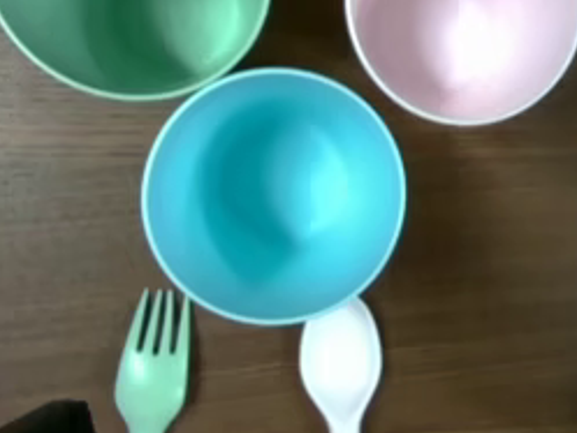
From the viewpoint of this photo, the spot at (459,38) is 11.9 inches away.
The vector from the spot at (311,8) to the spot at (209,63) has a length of 1.8 inches.
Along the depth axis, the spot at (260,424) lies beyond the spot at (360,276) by 3.6 inches.
